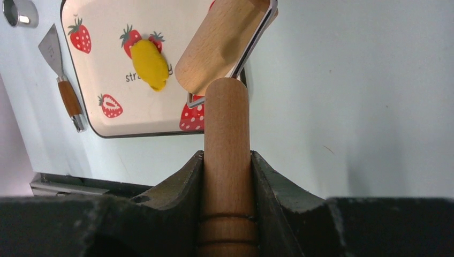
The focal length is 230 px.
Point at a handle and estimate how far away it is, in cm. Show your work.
Location: (71, 104)
Endpoints: (60, 77), (82, 130)
Apparent span = sqrt((82 - 60)^2 + (130 - 77)^2) = 57 px
True span ≈ 12.3 cm
Depth = focal length * true span / apparent span = 230 * 12.3 / 57 = 49.6 cm
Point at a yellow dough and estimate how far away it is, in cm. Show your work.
Location: (149, 61)
Endpoints: (135, 44), (164, 85)
Apparent span = sqrt((164 - 135)^2 + (85 - 44)^2) = 50 px
True span ≈ 8.2 cm
Depth = focal length * true span / apparent span = 230 * 8.2 / 50 = 37.7 cm
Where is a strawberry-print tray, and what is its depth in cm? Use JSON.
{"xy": [131, 111], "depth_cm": 42.1}
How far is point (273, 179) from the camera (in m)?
0.096
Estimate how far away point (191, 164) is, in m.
0.117
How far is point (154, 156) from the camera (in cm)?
42.7
